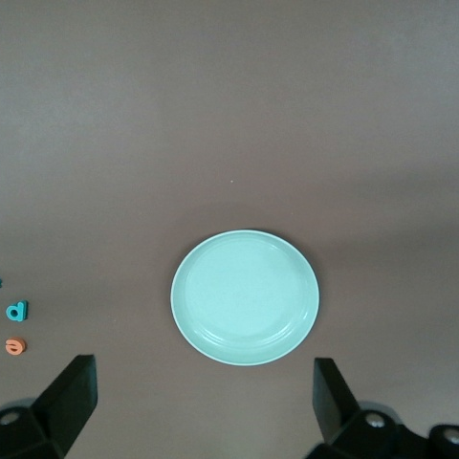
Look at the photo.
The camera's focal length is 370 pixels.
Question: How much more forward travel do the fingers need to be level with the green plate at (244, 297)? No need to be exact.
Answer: approx. 34 cm

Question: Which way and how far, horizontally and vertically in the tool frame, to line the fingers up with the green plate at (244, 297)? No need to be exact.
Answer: 3 cm right / 7 cm down

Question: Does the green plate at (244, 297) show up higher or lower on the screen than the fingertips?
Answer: higher

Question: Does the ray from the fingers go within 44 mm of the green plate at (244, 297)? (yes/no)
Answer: no

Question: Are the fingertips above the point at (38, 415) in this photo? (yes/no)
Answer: yes

